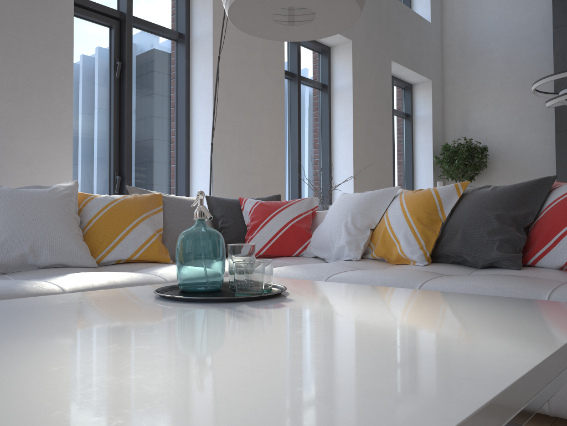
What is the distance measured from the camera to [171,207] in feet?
9.28

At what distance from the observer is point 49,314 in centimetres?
94

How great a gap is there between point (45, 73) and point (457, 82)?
6.68 meters

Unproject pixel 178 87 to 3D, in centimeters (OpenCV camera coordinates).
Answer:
(-103, -122, 479)

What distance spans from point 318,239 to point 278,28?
1213 mm

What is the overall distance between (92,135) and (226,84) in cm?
131

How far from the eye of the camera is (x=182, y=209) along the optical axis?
9.40 feet

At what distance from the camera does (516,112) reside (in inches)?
297

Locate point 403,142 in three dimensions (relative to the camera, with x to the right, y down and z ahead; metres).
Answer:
(2.00, -1.18, 8.19)

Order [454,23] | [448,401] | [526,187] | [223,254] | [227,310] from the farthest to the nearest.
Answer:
[454,23]
[526,187]
[223,254]
[227,310]
[448,401]

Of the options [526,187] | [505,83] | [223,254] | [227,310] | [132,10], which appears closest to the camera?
[227,310]

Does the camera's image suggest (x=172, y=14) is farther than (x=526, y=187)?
Yes

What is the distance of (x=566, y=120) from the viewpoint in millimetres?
6786

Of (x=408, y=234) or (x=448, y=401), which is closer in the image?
(x=448, y=401)

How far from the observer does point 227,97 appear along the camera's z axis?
4660mm

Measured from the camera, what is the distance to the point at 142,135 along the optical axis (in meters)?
4.49

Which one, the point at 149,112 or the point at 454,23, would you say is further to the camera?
the point at 454,23

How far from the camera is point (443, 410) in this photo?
1.43ft

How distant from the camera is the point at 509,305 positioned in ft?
3.35

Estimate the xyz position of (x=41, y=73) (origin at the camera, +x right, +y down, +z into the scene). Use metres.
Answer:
(-1.67, -0.96, 3.38)

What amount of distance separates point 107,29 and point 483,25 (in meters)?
6.14

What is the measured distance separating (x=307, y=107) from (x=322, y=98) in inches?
13.4

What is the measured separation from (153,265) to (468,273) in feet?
4.72
